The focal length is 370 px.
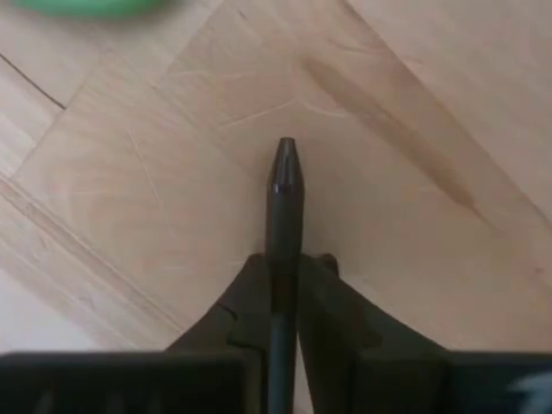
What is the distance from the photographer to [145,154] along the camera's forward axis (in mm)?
84

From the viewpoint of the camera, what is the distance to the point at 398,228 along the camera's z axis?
9.3 cm

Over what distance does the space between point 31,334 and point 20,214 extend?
0.110 ft

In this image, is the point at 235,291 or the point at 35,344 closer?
the point at 235,291

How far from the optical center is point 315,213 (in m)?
0.09

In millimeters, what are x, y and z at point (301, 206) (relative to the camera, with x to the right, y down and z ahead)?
(6, 0, 87)

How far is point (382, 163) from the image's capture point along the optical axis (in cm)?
8.8

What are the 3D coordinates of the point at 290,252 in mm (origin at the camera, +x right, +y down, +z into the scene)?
(3, 11, 88)

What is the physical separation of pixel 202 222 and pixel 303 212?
0.02 metres

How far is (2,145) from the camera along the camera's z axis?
0.08 meters

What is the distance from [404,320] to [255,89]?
70 mm

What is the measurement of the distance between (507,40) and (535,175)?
32 millimetres

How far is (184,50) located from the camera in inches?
3.07

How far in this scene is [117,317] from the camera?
0.312ft

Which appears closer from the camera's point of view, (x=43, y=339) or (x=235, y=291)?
(x=235, y=291)

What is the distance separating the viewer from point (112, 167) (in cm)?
8.4
